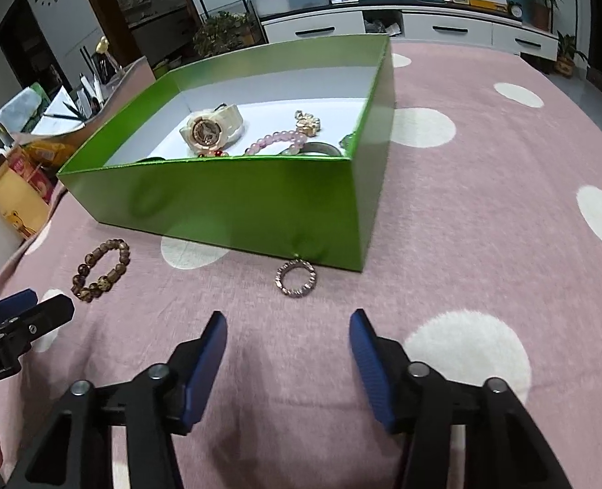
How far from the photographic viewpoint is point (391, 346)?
0.092 metres

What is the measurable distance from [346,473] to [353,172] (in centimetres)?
12.3

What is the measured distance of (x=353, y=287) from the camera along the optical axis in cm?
14.4

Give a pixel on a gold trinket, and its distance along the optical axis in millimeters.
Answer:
(308, 123), 228 millimeters

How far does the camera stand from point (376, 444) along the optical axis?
3.76 inches

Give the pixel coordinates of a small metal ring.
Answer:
[295, 278]

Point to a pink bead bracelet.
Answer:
(277, 142)

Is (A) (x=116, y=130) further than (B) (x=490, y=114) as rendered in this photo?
Yes

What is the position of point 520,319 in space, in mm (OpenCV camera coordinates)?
(114, 39, 109)

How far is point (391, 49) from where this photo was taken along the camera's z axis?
19.2 centimetres

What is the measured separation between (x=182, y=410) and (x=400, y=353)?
0.072 meters

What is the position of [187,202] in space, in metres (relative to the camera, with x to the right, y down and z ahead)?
(-0.063, -0.024, 0.146)

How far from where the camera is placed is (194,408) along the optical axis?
6.8 centimetres

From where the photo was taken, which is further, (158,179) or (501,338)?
(158,179)

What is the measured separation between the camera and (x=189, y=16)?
2.587 m

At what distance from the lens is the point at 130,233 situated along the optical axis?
216mm

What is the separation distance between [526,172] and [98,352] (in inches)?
13.57

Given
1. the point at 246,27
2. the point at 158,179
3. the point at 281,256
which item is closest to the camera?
the point at 158,179

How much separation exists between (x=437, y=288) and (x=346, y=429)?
82mm

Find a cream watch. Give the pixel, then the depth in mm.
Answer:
(211,129), 240 mm

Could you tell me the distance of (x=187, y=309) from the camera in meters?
0.158
